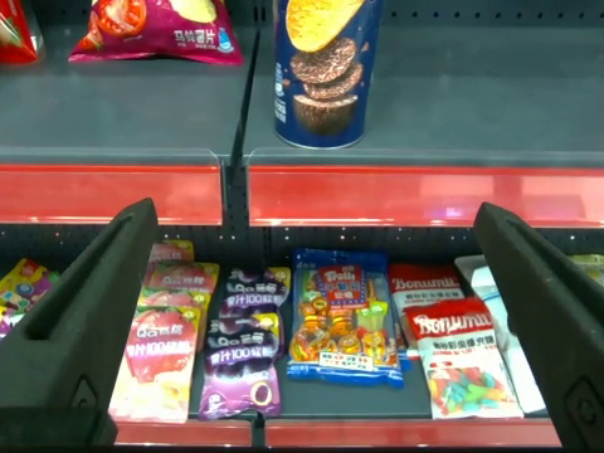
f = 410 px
Question: From where the camera stands, is the blue can located at <320, 76> or pixel <214, 428> closer?
Answer: Between pixel <214, 428> and the blue can located at <320, 76>, the nearer to the camera turns out to be the blue can located at <320, 76>.

Question: What distance separates pixel <531, 259> from the camera?
Answer: Relative to the camera, pixel <531, 259> sits at a depth of 10.1 cm.

Question: I'd like to know the distance between the blue can located at <320, 76> and pixel <214, 428>.
Answer: Measured in 3D, the distance from the blue can located at <320, 76> to pixel <214, 428> is 47.9 cm.

Question: Is pixel <40, 413> out past 4.6 cm from the camera?
Answer: yes

Question: Of pixel <238, 155> and pixel <175, 419>, which lies nearer to the camera?
Answer: Weighing pixel <238, 155> against pixel <175, 419> for camera distance, the nearer is pixel <238, 155>.

Question: Tell me how far into the scene pixel <254, 142> sits, measured from the camera.
Answer: The z-distance from the camera to pixel <254, 142> is 27.7 cm.

Question: How far off is pixel <497, 47> from whoever took this picture?
Answer: Relative to the camera, pixel <497, 47> sits at a depth of 44.8 cm.

